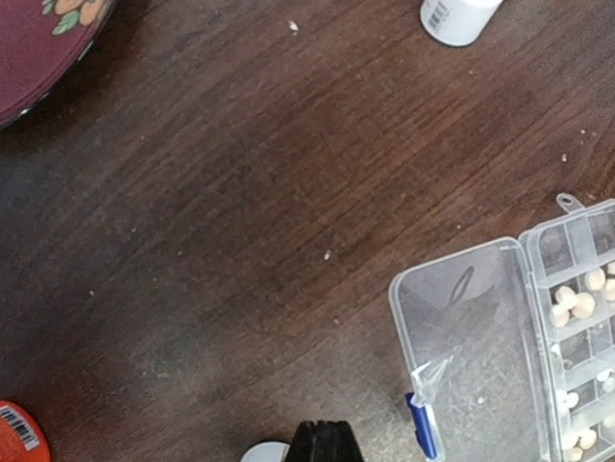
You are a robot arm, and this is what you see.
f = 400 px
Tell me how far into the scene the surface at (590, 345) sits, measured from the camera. 16.0 cm
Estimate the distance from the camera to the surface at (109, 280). 17.4 cm
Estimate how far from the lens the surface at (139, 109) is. 18.1 cm
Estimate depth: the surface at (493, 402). 16.5 cm
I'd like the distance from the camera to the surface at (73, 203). 17.8 cm
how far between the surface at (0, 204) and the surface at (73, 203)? 5.4 cm
